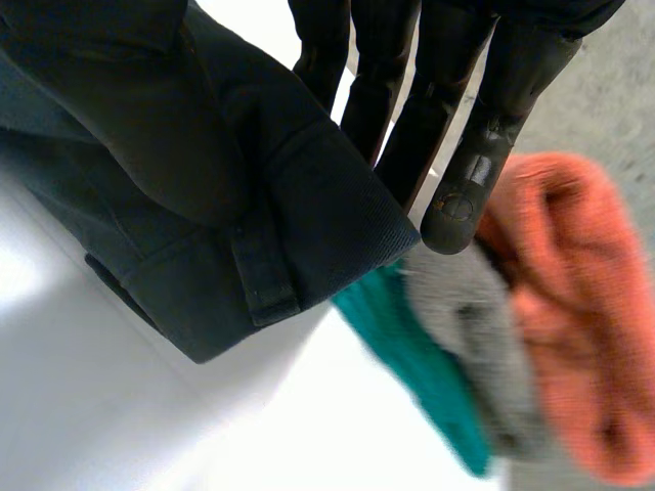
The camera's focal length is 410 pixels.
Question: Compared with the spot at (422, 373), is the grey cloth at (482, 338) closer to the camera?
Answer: Yes

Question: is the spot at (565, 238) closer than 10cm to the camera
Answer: No

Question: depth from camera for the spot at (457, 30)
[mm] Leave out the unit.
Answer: 105

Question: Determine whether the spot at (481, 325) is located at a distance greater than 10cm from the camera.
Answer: Yes

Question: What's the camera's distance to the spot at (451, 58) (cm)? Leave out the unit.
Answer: 11.3

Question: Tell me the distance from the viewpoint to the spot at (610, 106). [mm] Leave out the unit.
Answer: 523

